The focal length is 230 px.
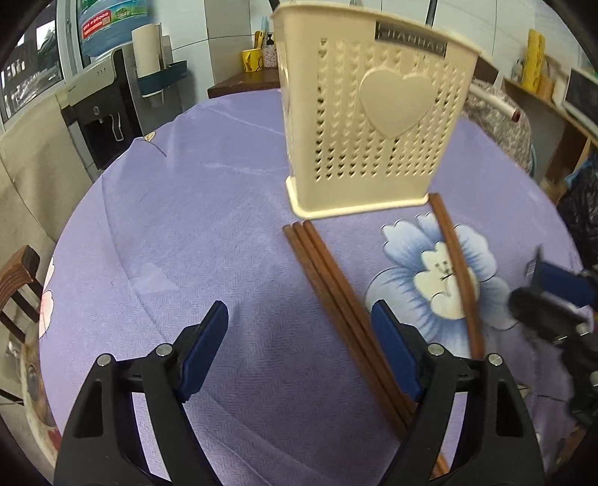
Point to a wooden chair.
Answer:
[19,284]

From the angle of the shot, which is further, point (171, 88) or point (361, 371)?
point (171, 88)

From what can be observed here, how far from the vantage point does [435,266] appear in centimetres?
15.0

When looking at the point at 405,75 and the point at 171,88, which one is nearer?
the point at 405,75

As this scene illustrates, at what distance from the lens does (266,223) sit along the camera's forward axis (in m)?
0.181

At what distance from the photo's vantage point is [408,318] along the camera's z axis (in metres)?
0.127

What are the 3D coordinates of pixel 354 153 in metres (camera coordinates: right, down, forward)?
(0.038, -0.060, 0.145)

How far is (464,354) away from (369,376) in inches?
2.70

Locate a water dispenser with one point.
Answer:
[108, 108]

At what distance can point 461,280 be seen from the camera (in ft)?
0.450

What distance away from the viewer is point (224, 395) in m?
0.101

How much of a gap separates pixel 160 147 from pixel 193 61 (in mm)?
566

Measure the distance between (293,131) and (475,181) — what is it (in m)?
0.238

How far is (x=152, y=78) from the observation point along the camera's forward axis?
0.421 metres

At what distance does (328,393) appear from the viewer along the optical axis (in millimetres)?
102

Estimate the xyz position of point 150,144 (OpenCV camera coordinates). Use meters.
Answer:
(-0.246, -0.161, 0.297)

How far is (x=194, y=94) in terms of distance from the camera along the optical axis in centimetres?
65.1

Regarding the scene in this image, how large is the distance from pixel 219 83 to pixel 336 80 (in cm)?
77.6

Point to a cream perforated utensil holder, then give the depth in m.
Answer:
[370, 123], 0.127 m

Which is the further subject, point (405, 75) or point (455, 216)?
point (455, 216)
